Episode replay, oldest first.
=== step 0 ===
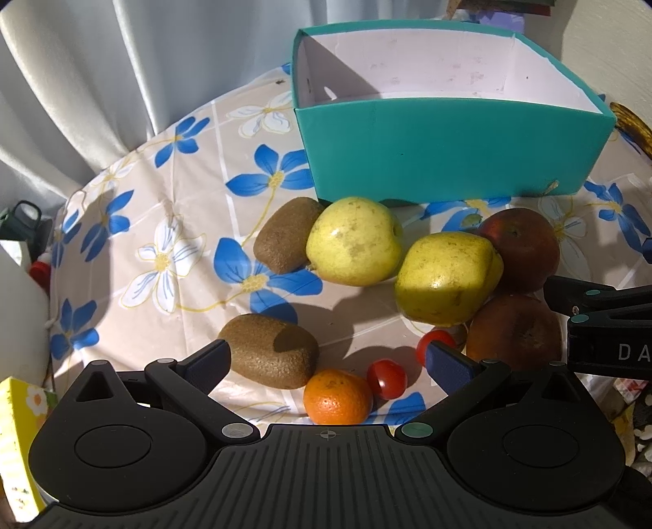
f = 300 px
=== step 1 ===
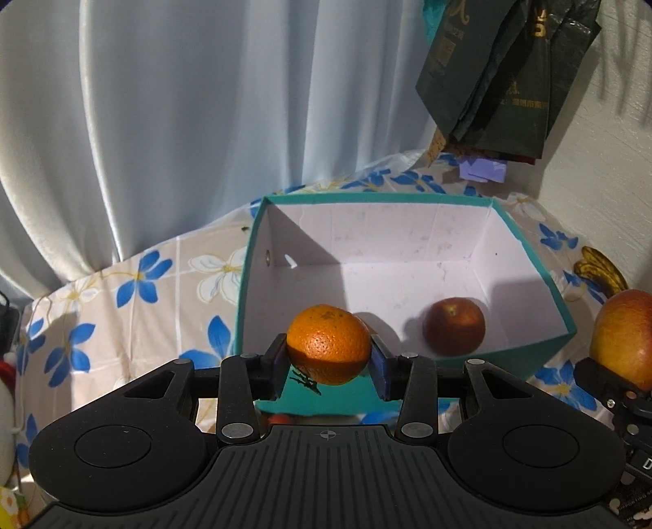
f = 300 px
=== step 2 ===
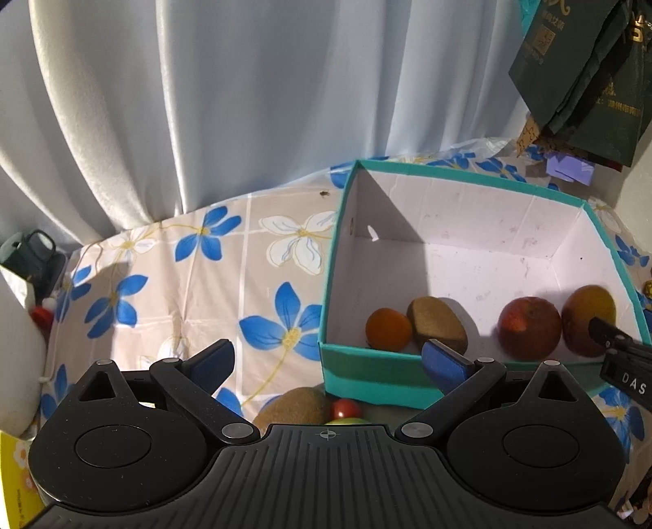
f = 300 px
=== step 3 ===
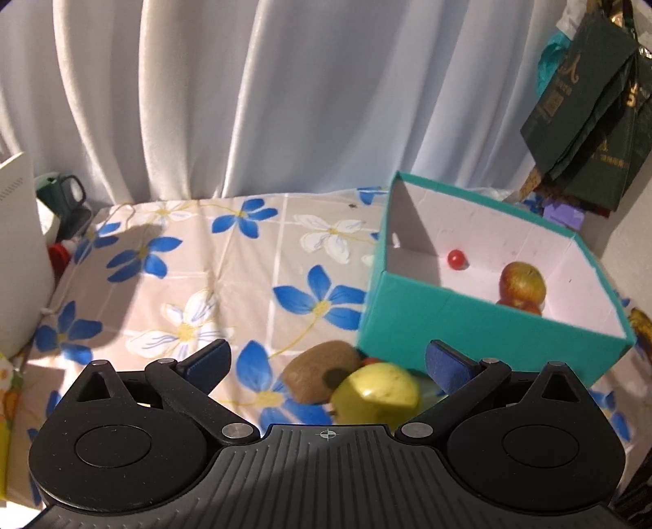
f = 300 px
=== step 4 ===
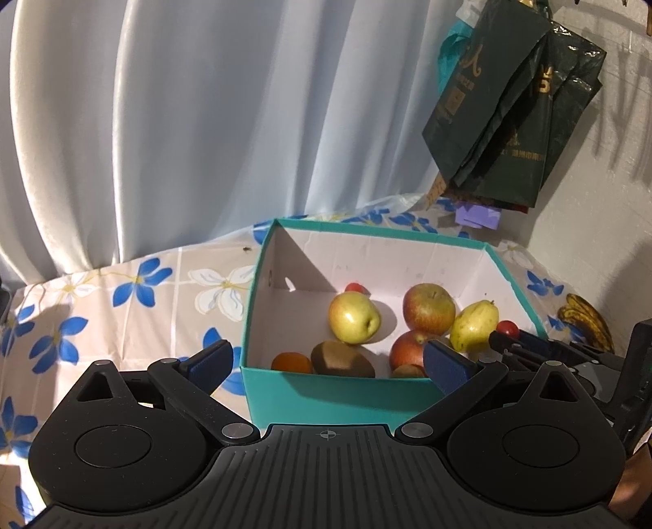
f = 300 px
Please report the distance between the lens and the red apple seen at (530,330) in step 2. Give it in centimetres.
22.6 cm
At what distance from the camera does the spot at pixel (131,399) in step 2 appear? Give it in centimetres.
6.3 cm
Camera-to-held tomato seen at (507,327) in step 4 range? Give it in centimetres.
25.7 cm
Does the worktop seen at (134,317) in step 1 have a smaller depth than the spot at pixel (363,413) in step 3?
nope
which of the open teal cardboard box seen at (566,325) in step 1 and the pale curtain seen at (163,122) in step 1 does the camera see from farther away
the pale curtain
